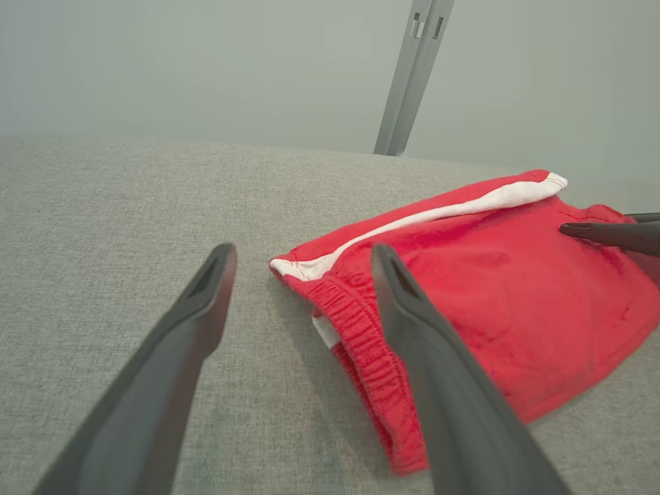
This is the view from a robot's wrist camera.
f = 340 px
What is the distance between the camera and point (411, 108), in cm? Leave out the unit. 66.6
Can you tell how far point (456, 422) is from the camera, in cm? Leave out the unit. 6.6
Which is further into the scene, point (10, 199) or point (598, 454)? point (10, 199)
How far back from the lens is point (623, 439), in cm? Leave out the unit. 17.5
